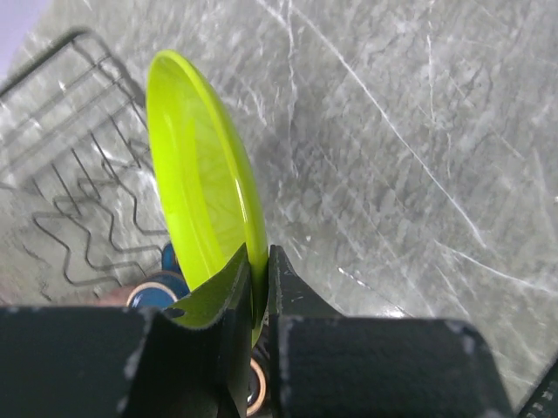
Give me the range from the camera to the point at [516, 205]. Estimated at 33.0 cm.
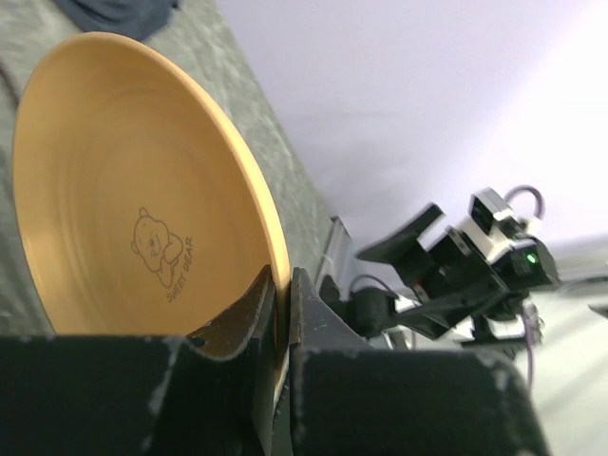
Give me the range from the camera to the point at [119, 254]. Estimated at 21.3 cm.
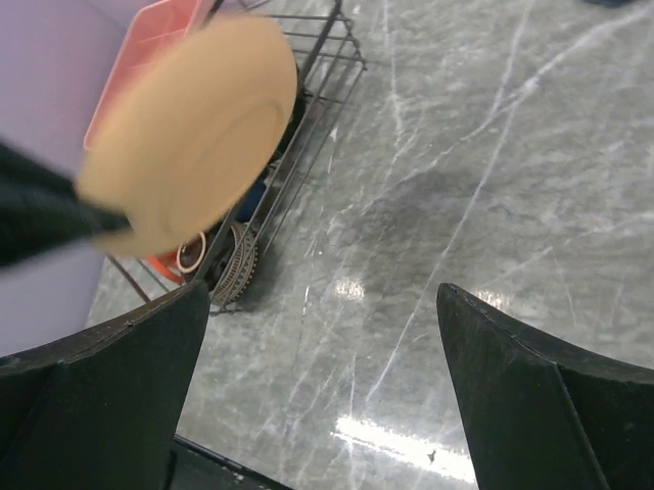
Give me the range from the camera to the point at [379, 101]. Estimated at 49.6 cm.
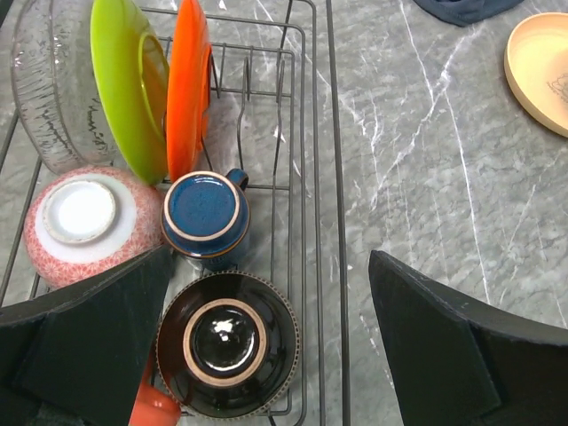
Give me the range from the camera to the point at [382, 259]. Estimated at 13.0 cm.
